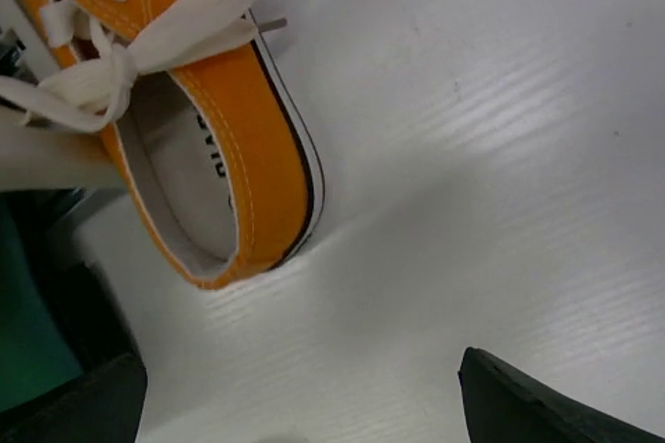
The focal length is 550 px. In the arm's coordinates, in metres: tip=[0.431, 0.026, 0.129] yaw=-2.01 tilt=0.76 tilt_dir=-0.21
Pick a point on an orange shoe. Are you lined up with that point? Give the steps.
Orange shoe: pixel (208, 142)
Spot straight below the gripper: (356, 306)
Error right in the picture ≈ -0.041 m
Error up in the picture ≈ 0.065 m
Picture right, in the arm's axes = (cos(yaw), sin(yaw)) = (cos(-2.01), sin(-2.01)) = (-0.425, -0.905)
Picture up, in the arm's axes = (-sin(yaw), cos(yaw)) = (0.905, -0.425)
Move = error right * picture right + error up * picture up = -0.041 * (-0.425, -0.905) + 0.065 * (0.905, -0.425) = (0.076, 0.009) m
New position = tip + move = (0.431, 0.026) + (0.076, 0.009) = (0.507, 0.035) m
Length of the move = sqrt(0.076^2 + 0.009^2) = 0.077 m
Lined up (within 0.02 m)? 0.077 >= 0.02, so no
